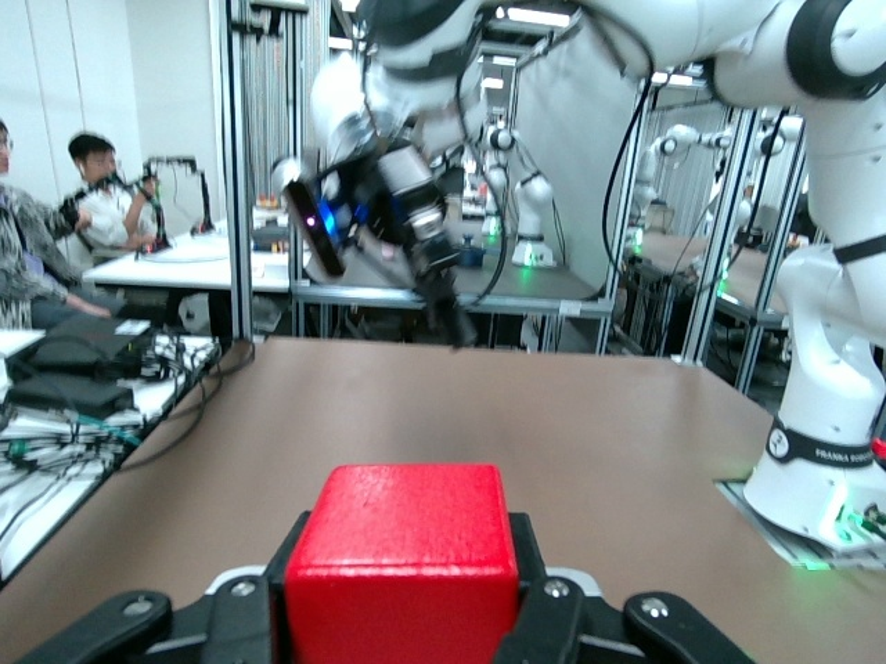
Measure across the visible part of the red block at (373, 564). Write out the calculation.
Actual span ≈ 5.2 cm
Endpoints: (288, 564), (515, 564)
Apparent span = 515 - 288 = 227 px
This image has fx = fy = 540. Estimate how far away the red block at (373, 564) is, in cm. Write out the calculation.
Distance = focal length · actual span / apparent span = 540 · 5.2 / 227 = 12.4 cm
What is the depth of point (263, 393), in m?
1.065
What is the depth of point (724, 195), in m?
1.436
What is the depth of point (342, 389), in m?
1.115
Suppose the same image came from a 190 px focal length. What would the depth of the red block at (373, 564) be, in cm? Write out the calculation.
Distance = focal length · actual span / apparent span = 190 · 5.2 / 227 = 4.4 cm
